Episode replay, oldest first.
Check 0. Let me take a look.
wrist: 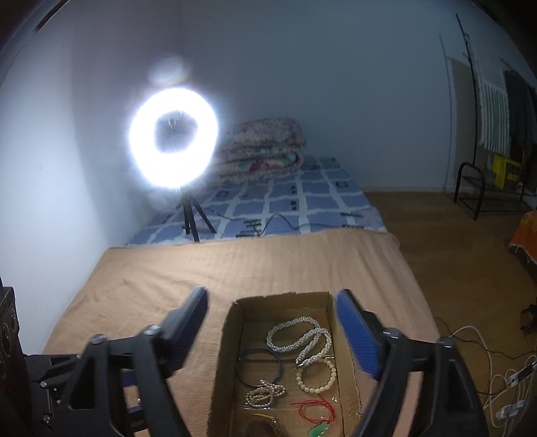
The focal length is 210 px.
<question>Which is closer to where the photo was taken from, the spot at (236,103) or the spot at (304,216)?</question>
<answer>The spot at (304,216)</answer>
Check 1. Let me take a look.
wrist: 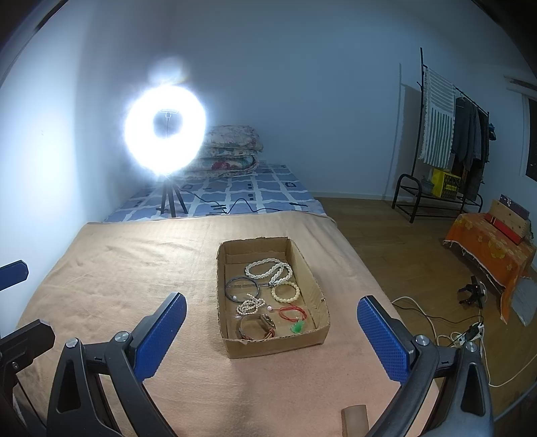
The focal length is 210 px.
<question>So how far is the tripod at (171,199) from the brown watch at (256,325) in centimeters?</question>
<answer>53.7 centimeters</answer>
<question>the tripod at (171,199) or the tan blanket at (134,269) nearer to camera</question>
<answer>The tan blanket</answer>
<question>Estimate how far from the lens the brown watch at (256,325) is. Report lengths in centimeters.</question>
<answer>32.4 centimeters</answer>
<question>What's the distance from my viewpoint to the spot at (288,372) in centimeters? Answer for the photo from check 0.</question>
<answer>24.7 centimeters</answer>
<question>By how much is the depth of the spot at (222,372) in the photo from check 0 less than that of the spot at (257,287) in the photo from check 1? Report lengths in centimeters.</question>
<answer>18.3 centimeters</answer>
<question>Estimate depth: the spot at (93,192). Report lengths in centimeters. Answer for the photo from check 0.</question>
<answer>57.6 centimeters</answer>
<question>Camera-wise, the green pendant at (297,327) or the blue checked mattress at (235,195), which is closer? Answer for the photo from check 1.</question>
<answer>The green pendant</answer>
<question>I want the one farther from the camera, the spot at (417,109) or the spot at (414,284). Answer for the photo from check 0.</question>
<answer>The spot at (417,109)</answer>
